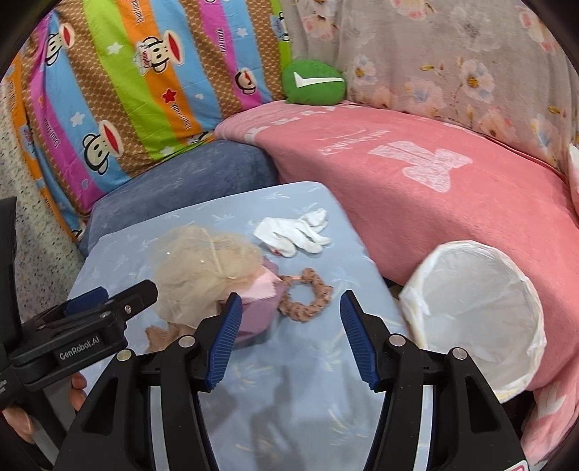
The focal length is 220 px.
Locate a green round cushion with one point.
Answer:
(313, 87)

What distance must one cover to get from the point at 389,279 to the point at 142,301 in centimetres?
48.7

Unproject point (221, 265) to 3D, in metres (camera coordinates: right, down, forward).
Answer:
(-0.073, 0.023, 0.226)

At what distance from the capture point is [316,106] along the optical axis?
0.935 metres

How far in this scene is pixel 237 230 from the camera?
1.306 feet

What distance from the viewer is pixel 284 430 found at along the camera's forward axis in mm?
162

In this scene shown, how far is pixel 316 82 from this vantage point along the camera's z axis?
0.962m

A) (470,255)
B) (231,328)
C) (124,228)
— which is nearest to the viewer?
(231,328)

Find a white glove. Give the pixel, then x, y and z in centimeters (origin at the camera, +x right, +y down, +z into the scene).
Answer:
(293,232), at (0.4, -1.7, 34.4)

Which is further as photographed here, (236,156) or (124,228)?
(236,156)

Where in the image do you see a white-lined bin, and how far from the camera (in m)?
[474, 315], 0.312 m

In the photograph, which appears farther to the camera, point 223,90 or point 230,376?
point 223,90

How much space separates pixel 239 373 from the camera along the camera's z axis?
21.3 cm

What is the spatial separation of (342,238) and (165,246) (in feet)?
0.862

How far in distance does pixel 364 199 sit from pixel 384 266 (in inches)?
6.20

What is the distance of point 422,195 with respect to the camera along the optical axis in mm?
349

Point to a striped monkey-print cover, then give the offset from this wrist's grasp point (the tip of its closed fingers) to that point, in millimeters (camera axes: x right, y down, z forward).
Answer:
(127, 91), offset (-641, -631, 409)

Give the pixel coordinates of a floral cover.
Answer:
(452,54)

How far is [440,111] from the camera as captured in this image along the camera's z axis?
2.232ft

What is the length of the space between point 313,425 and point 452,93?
1.085 m

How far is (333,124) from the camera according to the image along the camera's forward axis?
69.2 cm

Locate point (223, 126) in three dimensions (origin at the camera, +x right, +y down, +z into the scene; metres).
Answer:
(-0.317, -0.551, 0.921)

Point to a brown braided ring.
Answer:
(306, 297)
